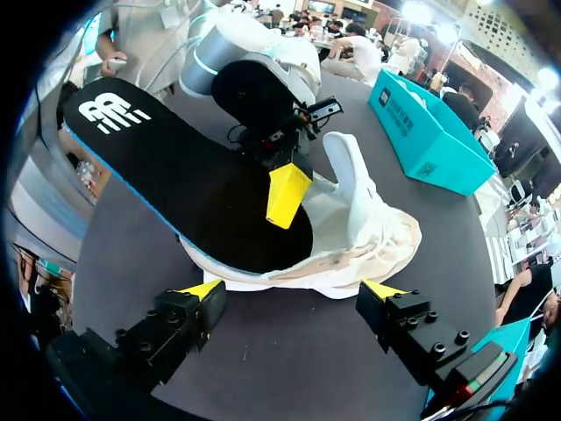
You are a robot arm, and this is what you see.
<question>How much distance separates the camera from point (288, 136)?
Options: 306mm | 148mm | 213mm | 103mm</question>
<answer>148mm</answer>
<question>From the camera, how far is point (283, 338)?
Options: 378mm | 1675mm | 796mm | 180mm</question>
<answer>180mm</answer>
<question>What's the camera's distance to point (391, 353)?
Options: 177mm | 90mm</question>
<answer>177mm</answer>
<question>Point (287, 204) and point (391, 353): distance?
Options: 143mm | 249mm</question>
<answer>249mm</answer>
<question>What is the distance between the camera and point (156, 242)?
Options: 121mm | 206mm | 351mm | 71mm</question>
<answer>206mm</answer>
